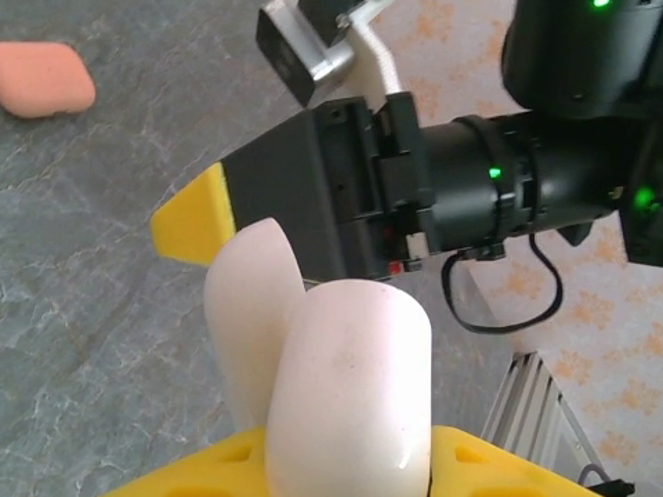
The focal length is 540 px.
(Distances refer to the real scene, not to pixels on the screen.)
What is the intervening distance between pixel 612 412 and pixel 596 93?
67.4 centimetres

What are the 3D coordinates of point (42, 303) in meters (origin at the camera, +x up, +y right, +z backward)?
(-0.029, -0.155, -0.294)

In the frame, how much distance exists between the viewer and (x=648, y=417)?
720 millimetres

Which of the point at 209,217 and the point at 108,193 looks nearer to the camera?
the point at 209,217

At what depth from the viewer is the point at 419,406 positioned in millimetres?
66

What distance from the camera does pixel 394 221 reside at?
202mm

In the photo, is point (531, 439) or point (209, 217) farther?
point (531, 439)

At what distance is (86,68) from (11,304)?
0.18m

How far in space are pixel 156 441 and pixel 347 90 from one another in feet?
0.72

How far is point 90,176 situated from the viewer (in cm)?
34.5

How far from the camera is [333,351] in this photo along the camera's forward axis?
6.6cm

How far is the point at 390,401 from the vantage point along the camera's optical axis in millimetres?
62

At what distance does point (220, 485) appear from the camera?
0.224 ft

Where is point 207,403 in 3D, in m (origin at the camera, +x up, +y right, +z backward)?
(-0.098, -0.078, -0.344)

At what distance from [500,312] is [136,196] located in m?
0.56

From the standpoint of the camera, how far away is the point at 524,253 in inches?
28.29

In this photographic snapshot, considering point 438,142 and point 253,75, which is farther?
point 253,75

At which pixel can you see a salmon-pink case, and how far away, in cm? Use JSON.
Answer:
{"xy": [37, 78], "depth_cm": 32.2}
